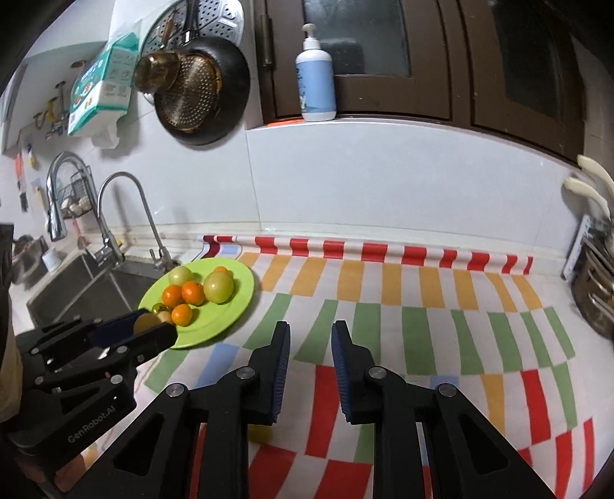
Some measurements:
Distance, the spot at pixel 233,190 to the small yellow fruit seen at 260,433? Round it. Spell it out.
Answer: forty-two centimetres
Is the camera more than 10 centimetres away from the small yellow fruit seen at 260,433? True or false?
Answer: true
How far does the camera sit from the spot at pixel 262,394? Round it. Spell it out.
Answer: seven centimetres
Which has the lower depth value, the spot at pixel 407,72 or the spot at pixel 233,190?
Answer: the spot at pixel 407,72
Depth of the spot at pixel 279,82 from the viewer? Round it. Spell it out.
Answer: thirty-six centimetres
